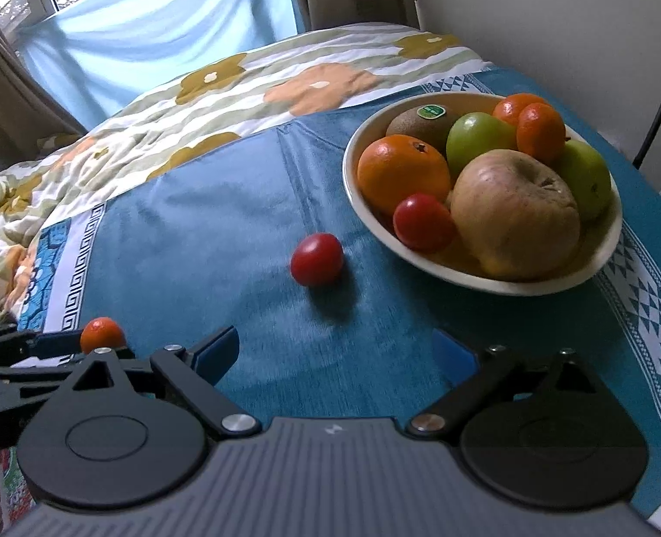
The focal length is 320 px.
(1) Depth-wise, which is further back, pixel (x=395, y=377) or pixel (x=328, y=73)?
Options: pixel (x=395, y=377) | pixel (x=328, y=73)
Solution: pixel (x=328, y=73)
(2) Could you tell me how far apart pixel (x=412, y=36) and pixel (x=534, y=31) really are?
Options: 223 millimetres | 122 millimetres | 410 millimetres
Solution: 410 millimetres
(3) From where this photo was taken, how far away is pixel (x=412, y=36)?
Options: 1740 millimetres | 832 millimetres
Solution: 832 millimetres
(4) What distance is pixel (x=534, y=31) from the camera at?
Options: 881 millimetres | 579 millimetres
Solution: 579 millimetres
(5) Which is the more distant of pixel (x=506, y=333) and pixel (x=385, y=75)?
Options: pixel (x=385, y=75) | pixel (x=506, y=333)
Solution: pixel (x=385, y=75)
